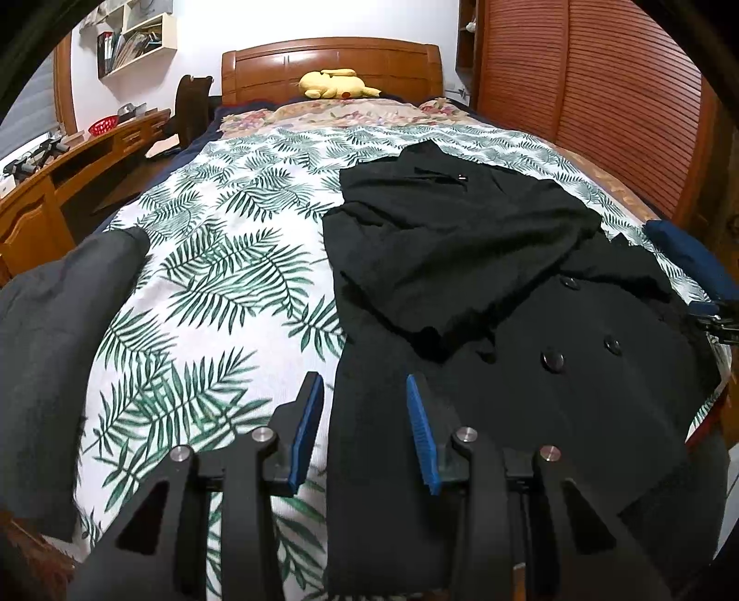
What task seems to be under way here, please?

Folding or arranging clothing

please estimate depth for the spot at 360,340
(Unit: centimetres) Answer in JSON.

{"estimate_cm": 18.6}

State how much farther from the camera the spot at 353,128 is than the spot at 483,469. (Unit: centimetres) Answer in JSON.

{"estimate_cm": 77.6}

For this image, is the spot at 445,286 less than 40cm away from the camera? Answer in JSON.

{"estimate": true}

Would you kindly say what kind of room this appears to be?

A bedroom

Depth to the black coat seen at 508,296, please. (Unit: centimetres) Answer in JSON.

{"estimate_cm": 21.0}

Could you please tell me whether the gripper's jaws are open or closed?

The gripper's jaws are open.

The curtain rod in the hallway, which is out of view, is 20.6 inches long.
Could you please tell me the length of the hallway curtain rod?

The hallway curtain rod is 20.6 inches long.

